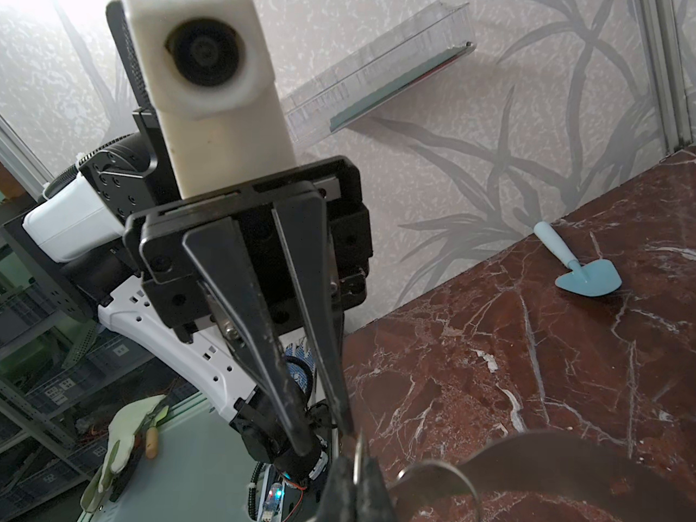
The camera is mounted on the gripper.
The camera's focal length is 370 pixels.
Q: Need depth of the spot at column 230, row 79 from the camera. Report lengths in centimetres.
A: 11.5
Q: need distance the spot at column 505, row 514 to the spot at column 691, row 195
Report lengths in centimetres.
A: 50.9
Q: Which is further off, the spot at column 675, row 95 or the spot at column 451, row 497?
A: spot at column 675, row 95
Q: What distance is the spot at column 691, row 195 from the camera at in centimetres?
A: 53.2
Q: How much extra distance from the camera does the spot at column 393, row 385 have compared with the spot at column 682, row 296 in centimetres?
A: 13.4
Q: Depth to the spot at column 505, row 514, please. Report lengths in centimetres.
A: 34.3
